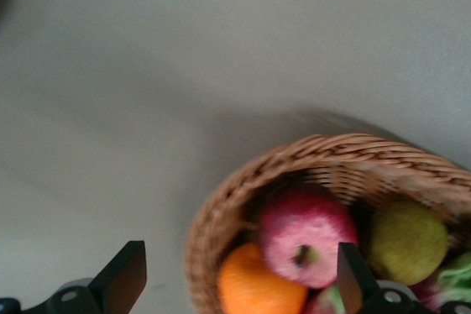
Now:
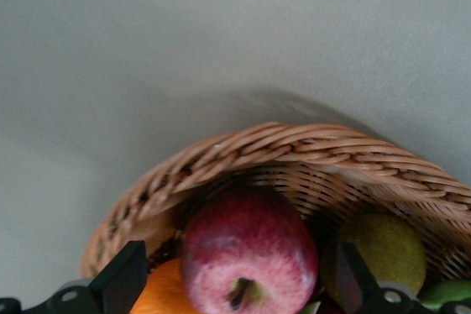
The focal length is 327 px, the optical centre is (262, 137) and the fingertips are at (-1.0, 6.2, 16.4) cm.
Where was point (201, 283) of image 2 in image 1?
[273, 249]
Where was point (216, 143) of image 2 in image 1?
[277, 152]
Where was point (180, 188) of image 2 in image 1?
[254, 185]
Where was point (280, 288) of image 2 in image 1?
[330, 251]
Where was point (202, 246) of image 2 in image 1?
[273, 223]
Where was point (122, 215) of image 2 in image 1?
[212, 207]
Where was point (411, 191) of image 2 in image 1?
[426, 179]
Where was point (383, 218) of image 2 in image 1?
[408, 204]
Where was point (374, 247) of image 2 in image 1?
[402, 225]
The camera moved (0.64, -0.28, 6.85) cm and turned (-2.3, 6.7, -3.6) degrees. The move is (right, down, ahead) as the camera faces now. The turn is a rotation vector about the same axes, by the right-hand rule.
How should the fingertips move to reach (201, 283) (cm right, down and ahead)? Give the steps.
Match in image 1: (273, 249)
Lens distortion: small
Without the rotation = (273, 249) rotated by (2.3, -6.7, 3.6) degrees = (228, 234)
Parallax in y = 234 - 283 = -49 px
Pixels from centre = 234 - 137 = 97 px
Depth = (focal length · move down - pixels from centre · move ahead) / parallax = (327 · (-0.28) - 97 · 6.85) / (-49) = (-91.56 - 664.45) / (-49) = -756.01 / (-49) = 15.4 cm
Right of the camera = (x - centre x) · depth / focal length = (201 - 262) · 15.4 / 327 = -2.9 cm
Down from the camera = (y - centre y) · depth / focal length = (283 - 137) · 15.4 / 327 = 6.9 cm
From the fingertips = (right, down, depth) - fingertips = (-2.9, 6.9, 15.4) - (-1.0, 6.2, 16.4) = (-1.9, 0.7, -1.0) cm
Between the fingers? yes
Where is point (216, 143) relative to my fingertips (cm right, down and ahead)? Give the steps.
Match in image 1: (277, 152)
Lens distortion: small, but the parallax is too slight for a reliable depth
Depth by eye ≈ 15.7 cm
Right of the camera = (x - centre x) · depth / focal length = (216 - 262) · 15.7 / 327 = -2.2 cm
Down from the camera = (y - centre y) · depth / focal length = (143 - 137) · 15.7 / 327 = 0.3 cm
From the fingertips = (right, down, depth) - fingertips = (-2.2, 0.3, 15.7) - (-1.0, 6.2, 16.4) = (-1.2, -5.9, -0.7) cm
Between the fingers? no
